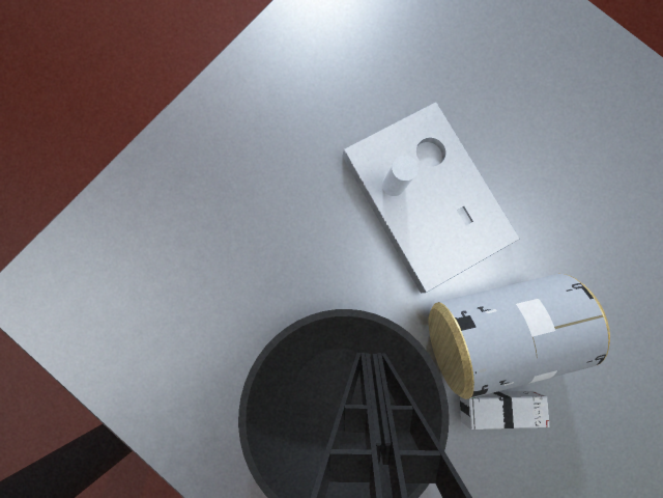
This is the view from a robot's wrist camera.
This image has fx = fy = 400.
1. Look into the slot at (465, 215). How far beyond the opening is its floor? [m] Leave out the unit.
0.004
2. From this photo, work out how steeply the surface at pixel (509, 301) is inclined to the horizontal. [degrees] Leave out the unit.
49
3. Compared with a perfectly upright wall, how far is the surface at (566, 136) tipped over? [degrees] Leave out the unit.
90
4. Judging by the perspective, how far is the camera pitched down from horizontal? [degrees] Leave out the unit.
81
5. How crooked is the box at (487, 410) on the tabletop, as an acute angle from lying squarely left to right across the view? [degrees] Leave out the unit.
1
